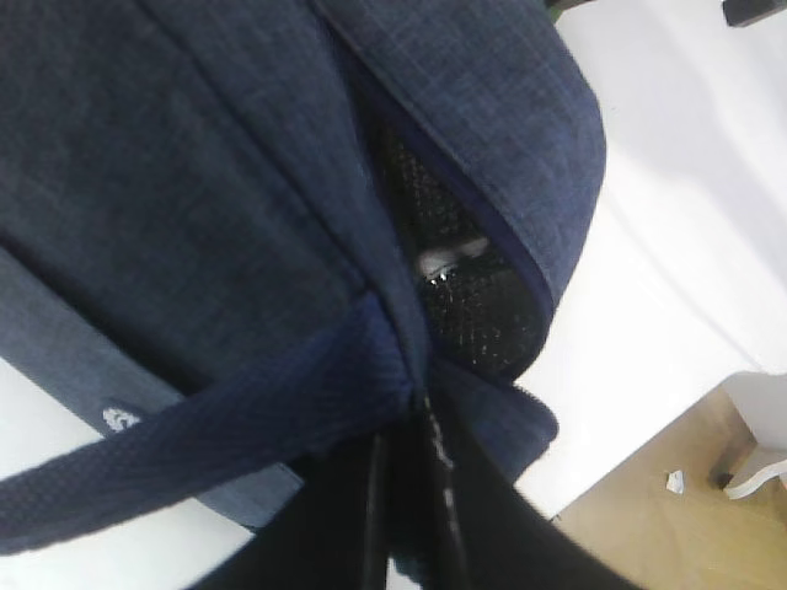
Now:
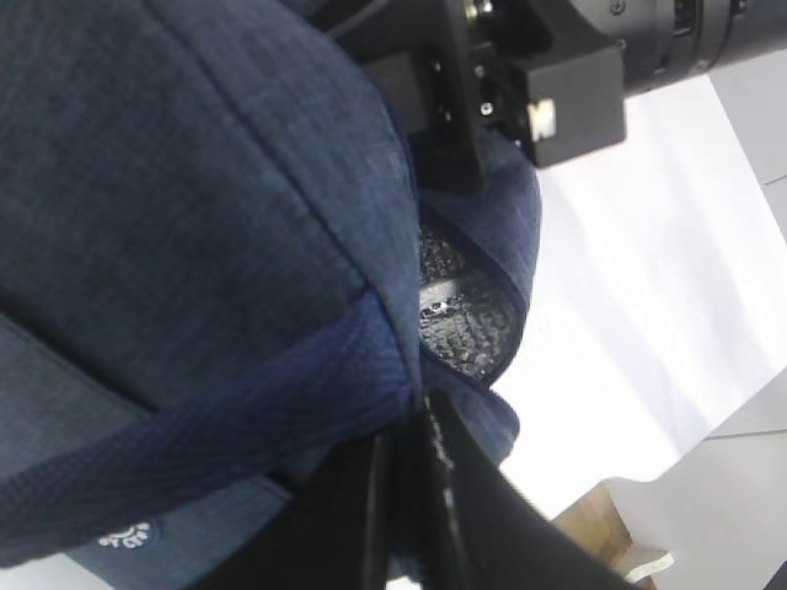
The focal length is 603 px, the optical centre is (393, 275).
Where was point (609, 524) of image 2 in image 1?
[730, 427]
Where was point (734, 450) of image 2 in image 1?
out of view
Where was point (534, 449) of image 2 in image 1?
[647, 350]
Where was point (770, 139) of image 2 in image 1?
out of view
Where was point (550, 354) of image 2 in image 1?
[657, 250]
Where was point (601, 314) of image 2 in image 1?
[714, 201]
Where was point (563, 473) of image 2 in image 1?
[682, 373]
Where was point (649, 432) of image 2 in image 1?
[777, 323]
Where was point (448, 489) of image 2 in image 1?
on the gripper
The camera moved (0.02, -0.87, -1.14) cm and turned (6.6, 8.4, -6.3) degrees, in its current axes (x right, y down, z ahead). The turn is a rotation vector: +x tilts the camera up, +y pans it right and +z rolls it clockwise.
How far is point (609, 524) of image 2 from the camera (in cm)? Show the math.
In image 1: (730, 427)
Lens distortion: small
Corrected for the turn = (730, 427) rotated by (-6.6, -8.4, 6.3) degrees = (611, 521)
Parallax in y = 521 - 524 = -3 px, too small to triangulate
Estimated depth ≈ 145.3 cm
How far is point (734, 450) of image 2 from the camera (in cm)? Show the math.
In image 1: out of view, so can't triangulate
Estimated depth ≈ 119.7 cm
